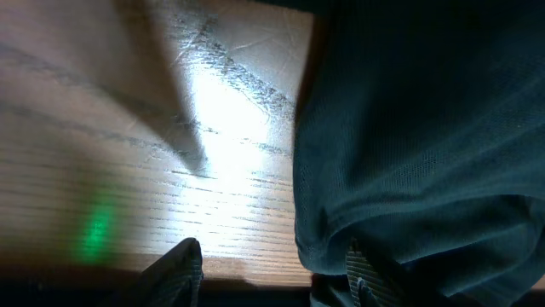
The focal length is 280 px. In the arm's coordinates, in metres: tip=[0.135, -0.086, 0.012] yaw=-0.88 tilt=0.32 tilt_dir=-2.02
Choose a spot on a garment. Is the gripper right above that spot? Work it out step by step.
Garment: pixel (419, 156)
Where the gripper would land: (263, 190)
Offset right in the picture ≈ 0.054 m
Offset up in the picture ≈ 0.023 m
Picture right, in the arm's axes = (cos(yaw), sin(yaw)) = (cos(-0.88), sin(-0.88)) = (0.637, -0.771)
Picture up, in the arm's axes = (-sin(yaw), cos(yaw)) = (0.771, 0.637)
Move = offset right × picture right + offset up × picture up = 0.054 × (0.637, -0.771) + 0.023 × (0.771, 0.637) = (0.052, -0.027) m
Target = tip + move = (0.135, -0.086) + (0.052, -0.027) = (0.187, -0.113) m
Distance to move = √(0.052² + (-0.027)²) = 0.059 m
Lined up (within 0.02 m)? 0.059 ≥ 0.02, so no
